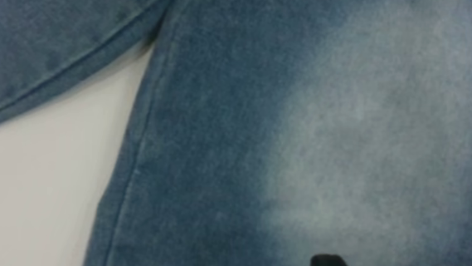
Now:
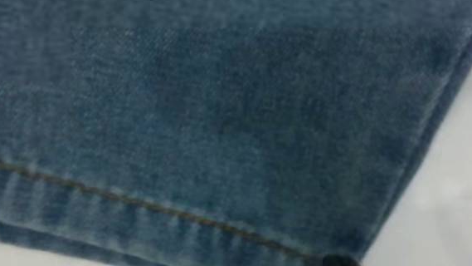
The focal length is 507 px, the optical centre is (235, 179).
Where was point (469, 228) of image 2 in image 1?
out of view
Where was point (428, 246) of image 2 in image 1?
out of view
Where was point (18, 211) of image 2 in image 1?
out of view
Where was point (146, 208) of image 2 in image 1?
out of view
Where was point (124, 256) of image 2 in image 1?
out of view
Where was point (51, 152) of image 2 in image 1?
out of view
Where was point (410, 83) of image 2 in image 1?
out of view
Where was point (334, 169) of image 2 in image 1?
out of view
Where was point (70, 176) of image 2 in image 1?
out of view
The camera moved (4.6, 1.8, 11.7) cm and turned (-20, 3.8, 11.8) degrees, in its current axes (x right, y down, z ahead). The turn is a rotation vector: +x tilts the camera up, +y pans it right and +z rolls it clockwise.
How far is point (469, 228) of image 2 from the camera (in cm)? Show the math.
In image 1: out of view, so can't triangulate
Depth by eye ≈ 16.8 cm
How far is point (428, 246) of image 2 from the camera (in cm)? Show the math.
In image 1: out of view, so can't triangulate
Depth by eye ≈ 16.8 cm
